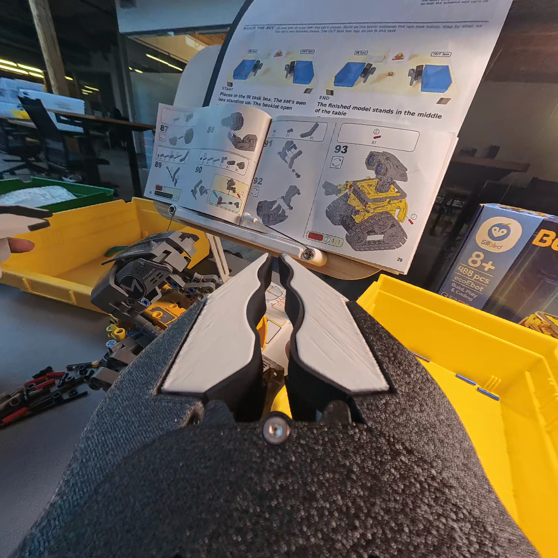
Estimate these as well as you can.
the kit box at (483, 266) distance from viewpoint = 32.1 cm
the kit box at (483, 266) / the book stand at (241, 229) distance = 32.9 cm
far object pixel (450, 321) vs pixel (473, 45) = pixel (450, 321)
